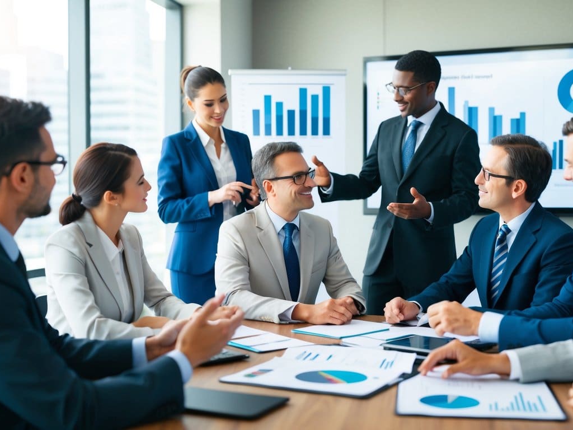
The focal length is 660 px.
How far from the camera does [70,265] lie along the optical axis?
229 centimetres

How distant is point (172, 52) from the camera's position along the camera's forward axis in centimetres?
548

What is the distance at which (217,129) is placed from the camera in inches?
145

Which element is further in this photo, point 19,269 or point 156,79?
point 156,79

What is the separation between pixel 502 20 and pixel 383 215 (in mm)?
2472

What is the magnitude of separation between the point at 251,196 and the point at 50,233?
4.73 ft

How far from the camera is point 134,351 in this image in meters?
1.78

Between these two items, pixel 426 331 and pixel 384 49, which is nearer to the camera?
pixel 426 331

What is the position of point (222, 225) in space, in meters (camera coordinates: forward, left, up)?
(2.94, 0.28, -0.05)

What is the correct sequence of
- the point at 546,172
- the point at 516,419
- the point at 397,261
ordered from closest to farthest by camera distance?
the point at 516,419
the point at 546,172
the point at 397,261

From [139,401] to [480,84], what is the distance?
442 cm

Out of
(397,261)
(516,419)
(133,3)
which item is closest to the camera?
(516,419)

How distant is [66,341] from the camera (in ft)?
5.90

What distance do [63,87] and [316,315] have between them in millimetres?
2634

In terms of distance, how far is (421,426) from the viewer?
4.46ft

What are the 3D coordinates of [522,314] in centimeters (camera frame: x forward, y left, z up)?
(226, -82, -34)

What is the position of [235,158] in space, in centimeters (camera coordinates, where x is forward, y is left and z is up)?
(367, 28, 31)

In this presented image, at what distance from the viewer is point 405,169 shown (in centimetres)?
360

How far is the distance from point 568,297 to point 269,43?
13.7 feet

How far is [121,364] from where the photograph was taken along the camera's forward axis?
1757 millimetres

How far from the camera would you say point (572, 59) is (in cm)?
488

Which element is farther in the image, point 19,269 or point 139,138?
point 139,138

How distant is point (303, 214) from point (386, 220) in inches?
28.7
